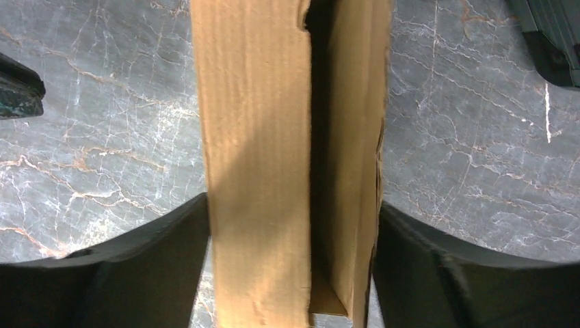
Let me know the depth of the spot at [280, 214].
Somewhere near 0.138 meters.
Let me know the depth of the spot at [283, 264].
Somewhere near 0.135 meters.
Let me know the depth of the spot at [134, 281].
Somewhere near 0.074 meters.
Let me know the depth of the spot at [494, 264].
Somewhere near 0.060 meters.
